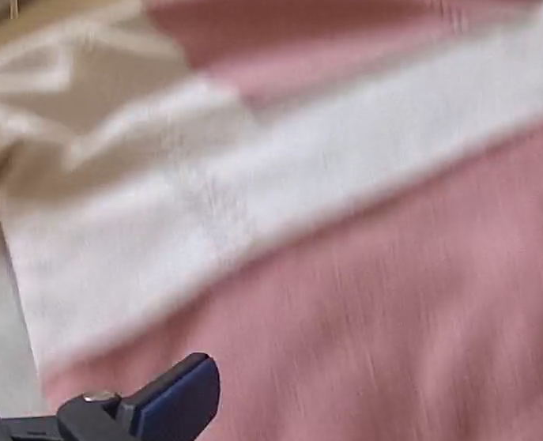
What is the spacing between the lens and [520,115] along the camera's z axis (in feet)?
0.98

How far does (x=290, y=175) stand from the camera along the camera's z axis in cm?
28.2

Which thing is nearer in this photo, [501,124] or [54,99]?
[501,124]

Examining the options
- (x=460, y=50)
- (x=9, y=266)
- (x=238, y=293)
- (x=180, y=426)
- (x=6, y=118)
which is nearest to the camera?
(x=180, y=426)

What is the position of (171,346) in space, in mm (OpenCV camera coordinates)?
(-38, 47, 217)

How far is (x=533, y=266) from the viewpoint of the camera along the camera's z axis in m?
0.22

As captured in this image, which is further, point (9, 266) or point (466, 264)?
point (9, 266)

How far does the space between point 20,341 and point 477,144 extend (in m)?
0.23

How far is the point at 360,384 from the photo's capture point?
19.5cm

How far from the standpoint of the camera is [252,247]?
248mm

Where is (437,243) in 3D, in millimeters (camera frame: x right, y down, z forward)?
(68, 10, 238)

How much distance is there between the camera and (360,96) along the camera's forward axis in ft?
1.07

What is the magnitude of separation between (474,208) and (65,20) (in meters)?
0.41

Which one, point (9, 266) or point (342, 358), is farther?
point (9, 266)

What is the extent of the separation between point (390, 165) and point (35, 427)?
0.717ft

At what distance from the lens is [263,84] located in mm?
351

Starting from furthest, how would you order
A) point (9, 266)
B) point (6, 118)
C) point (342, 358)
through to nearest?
point (6, 118)
point (9, 266)
point (342, 358)

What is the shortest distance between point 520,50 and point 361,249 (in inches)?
8.25

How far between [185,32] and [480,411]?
0.31 m

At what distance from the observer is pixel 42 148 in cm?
31.0

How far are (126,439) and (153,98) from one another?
297 mm

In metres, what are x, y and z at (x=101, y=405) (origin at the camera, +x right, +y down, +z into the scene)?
(-0.032, 0.033, 0.100)

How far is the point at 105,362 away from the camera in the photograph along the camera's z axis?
21.5 centimetres
